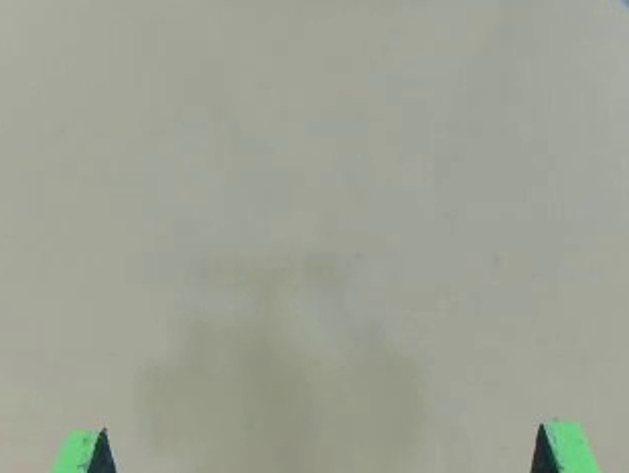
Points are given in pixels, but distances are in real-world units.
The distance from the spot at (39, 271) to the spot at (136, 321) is 0.071 meters.
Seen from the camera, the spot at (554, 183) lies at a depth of 0.477 meters.
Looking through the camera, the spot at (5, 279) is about 0.444 meters away.
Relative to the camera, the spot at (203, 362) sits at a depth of 0.446 meters.
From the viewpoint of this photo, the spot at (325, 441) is 0.444 meters away.
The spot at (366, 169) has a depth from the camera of 0.469 meters.
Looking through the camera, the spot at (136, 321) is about 0.447 meters away.
